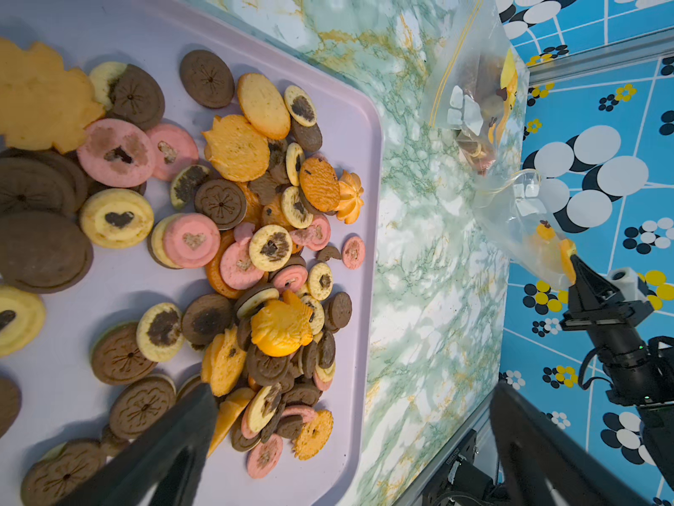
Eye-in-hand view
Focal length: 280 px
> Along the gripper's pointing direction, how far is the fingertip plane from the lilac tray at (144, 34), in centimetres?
Roughly 12.8 centimetres.
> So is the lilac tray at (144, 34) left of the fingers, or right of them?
Easy: left.
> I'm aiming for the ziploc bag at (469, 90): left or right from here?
Going by the photo, right.
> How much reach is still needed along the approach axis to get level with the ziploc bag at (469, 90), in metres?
Roughly 0.367 metres ahead of the tips.
